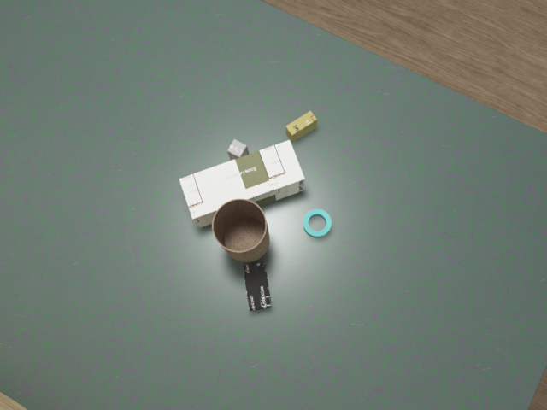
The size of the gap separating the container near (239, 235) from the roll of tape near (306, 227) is 0.062m.
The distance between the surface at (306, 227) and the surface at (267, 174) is 0.119m.
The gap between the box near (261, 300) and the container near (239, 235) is 0.007m.
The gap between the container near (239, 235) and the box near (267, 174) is 0.007m.
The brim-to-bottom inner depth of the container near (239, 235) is 0.127m.
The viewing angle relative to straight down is 14°.
